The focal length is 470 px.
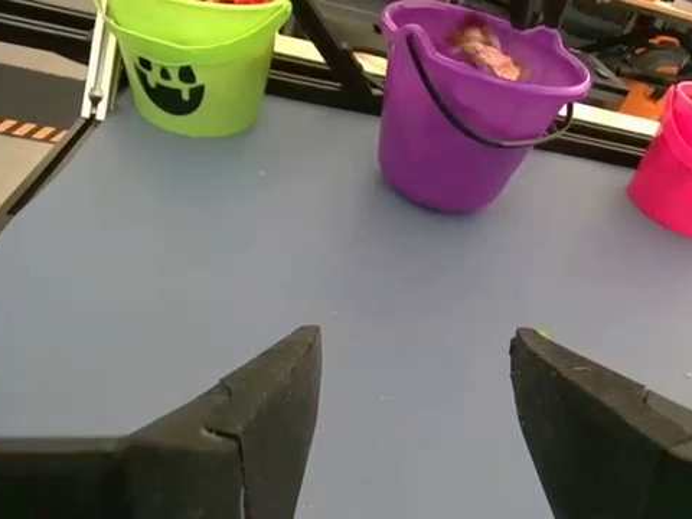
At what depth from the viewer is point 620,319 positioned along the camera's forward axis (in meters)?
0.350

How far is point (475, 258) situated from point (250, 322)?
18.6 cm

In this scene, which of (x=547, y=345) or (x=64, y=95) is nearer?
(x=547, y=345)

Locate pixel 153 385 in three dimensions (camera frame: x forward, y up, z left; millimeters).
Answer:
(243, -64, 97)

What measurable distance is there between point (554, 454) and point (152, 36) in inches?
14.60

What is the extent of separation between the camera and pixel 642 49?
2.531 m

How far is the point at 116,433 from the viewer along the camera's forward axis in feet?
0.730

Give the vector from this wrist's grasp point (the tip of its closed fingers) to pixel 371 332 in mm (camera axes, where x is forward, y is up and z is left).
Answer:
(187, -27, 1)

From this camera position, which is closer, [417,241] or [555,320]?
[555,320]

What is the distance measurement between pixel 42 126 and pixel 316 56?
5.363 ft

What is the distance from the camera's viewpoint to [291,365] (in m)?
0.081

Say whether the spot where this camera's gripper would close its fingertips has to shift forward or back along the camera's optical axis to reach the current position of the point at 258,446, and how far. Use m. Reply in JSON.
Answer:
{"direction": "back", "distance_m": 0.045}

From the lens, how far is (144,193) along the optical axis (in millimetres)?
347

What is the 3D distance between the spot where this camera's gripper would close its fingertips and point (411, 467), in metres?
0.156

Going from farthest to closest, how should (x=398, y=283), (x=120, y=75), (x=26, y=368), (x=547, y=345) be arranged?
(x=120, y=75) > (x=398, y=283) > (x=26, y=368) > (x=547, y=345)

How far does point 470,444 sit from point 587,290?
0.190 meters

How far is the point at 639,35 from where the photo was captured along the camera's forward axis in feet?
8.840

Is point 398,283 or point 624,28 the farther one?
point 624,28

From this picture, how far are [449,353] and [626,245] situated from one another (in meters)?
0.254

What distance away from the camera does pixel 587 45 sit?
2.894m

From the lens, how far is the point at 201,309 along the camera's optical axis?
0.283 meters

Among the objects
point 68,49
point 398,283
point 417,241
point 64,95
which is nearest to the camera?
point 398,283

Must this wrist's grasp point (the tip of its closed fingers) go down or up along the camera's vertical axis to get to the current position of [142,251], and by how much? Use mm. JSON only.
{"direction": "up", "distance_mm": 24}

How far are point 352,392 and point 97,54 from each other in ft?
1.168

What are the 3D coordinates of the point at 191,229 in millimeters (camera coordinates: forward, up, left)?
(329, 20, 106)

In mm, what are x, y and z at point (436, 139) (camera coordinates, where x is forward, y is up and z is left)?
(341, 89, -67)

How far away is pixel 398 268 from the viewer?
343 mm
